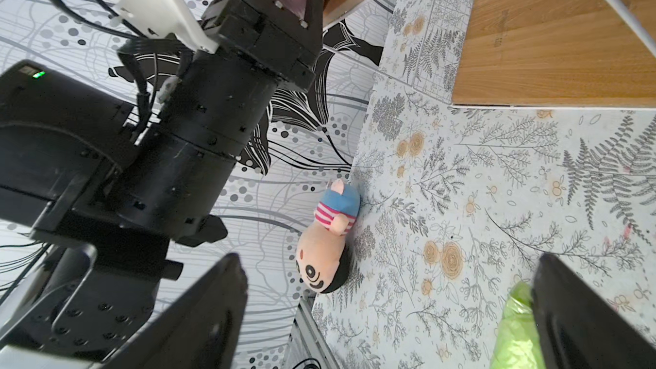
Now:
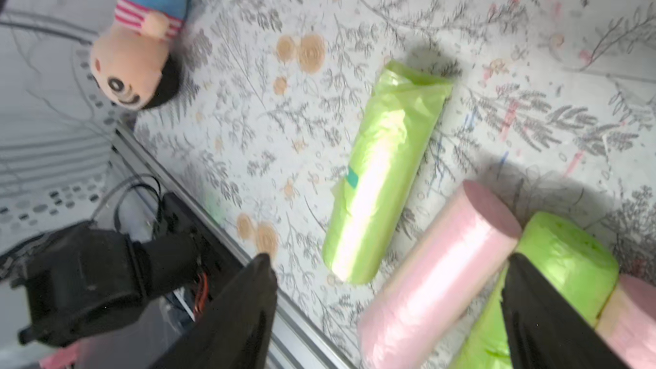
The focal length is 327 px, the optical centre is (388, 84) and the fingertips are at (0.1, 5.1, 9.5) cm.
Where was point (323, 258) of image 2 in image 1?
out of view
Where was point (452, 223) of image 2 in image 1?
out of view
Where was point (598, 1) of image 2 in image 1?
out of view
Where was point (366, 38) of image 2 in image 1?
[496, 253]
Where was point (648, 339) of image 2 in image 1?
out of view
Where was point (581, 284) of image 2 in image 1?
out of view
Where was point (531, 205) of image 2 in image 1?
out of view
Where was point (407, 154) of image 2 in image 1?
out of view
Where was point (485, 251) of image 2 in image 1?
out of view
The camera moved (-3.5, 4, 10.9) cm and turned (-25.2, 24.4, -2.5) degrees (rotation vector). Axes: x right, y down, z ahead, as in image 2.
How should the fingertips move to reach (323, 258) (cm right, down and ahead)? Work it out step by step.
In image 1: out of view, so can't triangulate
Estimated depth: about 26.2 cm
Right of the camera: about -5.2 cm
Down from the camera: about 12.9 cm
From the fingertips = (right, down, depth) - fingertips = (-5.2, 12.9, 26.2) - (0.1, 5.1, 9.5) = (-5.3, 7.8, 16.7) cm
Between the fingers? no
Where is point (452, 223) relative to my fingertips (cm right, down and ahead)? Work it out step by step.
In image 1: out of view, so can't triangulate
Estimated depth: about 21.2 cm
Right of the camera: about 4.1 cm
Down from the camera: about 8.4 cm
From the fingertips = (right, down, depth) - fingertips = (4.1, 8.4, 21.2) - (0.1, 5.1, 9.5) = (4.0, 3.3, 11.7) cm
Between the fingers? no
